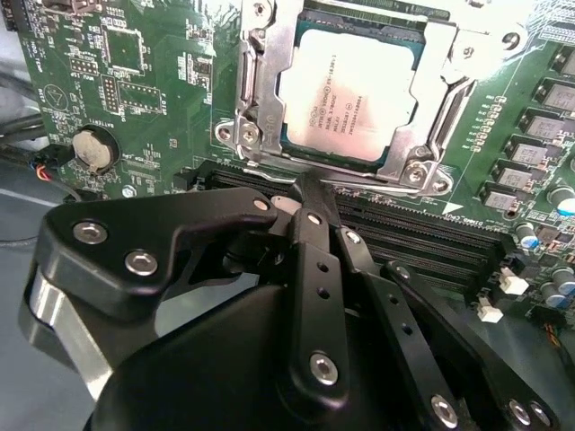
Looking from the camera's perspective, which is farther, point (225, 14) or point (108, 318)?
point (225, 14)

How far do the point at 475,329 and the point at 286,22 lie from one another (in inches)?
6.37

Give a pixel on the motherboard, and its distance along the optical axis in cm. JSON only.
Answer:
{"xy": [154, 100], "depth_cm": 15.6}

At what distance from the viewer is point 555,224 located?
14.7cm

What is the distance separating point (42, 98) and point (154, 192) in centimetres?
6.7

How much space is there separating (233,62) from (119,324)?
108mm

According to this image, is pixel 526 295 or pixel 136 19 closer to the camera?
pixel 136 19

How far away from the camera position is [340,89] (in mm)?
128

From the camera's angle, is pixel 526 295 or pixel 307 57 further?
pixel 526 295

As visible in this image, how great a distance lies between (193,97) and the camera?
0.151 meters

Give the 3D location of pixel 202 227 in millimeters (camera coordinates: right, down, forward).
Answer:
(-21, 4, 92)

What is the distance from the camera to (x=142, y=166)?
179 mm

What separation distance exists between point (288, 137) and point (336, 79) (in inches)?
1.16

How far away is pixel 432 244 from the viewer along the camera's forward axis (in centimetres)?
16.3

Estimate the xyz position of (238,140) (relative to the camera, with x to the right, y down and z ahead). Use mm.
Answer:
(-20, -31, 152)

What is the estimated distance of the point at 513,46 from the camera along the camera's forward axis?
114 mm

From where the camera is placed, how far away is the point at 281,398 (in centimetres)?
6.4

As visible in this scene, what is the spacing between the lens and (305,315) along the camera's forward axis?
7.5 centimetres
